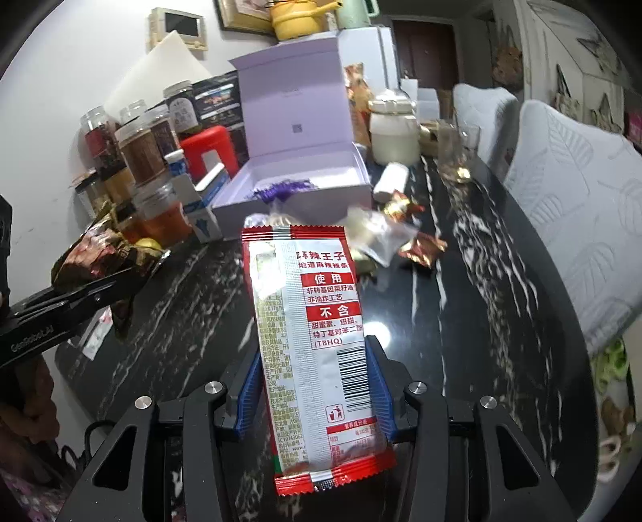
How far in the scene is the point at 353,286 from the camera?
0.124m

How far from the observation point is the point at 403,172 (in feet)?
1.306

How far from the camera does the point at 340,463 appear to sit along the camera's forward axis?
8.6cm

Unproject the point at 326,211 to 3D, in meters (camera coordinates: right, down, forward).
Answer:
(0.013, -0.083, 0.320)

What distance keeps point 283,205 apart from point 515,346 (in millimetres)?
306

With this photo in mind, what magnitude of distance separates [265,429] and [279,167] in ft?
1.566

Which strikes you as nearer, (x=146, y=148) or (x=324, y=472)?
(x=324, y=472)

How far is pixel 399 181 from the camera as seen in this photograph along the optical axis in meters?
0.373

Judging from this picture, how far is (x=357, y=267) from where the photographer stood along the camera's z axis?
24.8 cm

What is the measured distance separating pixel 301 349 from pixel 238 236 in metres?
0.287

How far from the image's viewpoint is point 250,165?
0.471 metres

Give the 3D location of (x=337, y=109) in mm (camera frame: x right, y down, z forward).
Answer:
(43, -332, 418)

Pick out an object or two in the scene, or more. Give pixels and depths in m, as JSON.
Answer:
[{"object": "open lilac box", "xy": [297, 188], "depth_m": 0.307}, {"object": "bench", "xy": [481, 321], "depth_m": 0.191}, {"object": "red snack packet", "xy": [309, 333], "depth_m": 0.106}]

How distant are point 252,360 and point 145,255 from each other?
126 millimetres

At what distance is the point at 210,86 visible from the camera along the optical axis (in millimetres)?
388

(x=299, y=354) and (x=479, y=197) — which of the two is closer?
(x=299, y=354)

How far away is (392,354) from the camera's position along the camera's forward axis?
19.0cm
